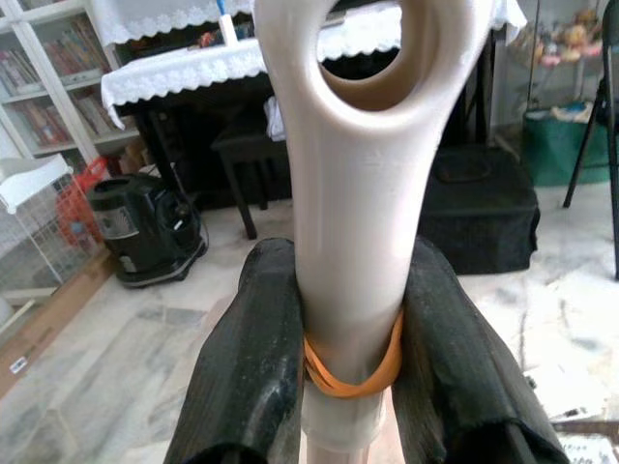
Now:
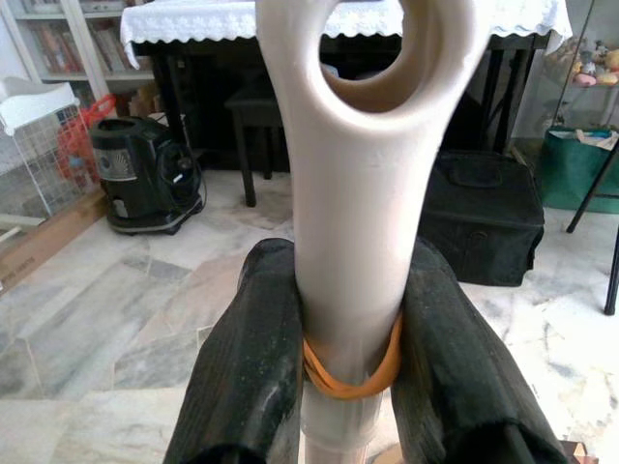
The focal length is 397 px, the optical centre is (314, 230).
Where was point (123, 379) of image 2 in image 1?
[158, 431]
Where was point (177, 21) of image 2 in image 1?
[153, 78]
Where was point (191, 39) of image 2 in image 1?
[170, 92]
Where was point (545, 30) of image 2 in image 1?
[500, 24]
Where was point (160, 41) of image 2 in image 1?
[140, 99]
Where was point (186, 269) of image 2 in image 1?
[201, 311]
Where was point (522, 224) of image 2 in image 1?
[518, 209]
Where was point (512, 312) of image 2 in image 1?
[525, 296]
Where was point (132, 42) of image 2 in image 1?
[114, 105]
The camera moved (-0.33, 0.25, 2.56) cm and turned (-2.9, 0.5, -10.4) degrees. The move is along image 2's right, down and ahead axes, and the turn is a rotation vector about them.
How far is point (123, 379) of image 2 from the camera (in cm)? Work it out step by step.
In image 1: (158, 431)
Lens distortion: small
Without the rotation = (158, 431) rotated by (2.9, -0.5, 10.4) degrees = (126, 376)
Parallax in x = 126 - 123 = 3 px, too small to triangulate
Depth ≈ 95.2 cm
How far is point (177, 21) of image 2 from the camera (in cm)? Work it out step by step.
In image 1: (153, 78)
Lens distortion: small
Without the rotation = (153, 78) rotated by (2.9, -0.5, 10.4) degrees = (178, 26)
Parallax in y = 26 - 21 = 5 px, too small to triangulate
Depth ≈ 132.5 cm
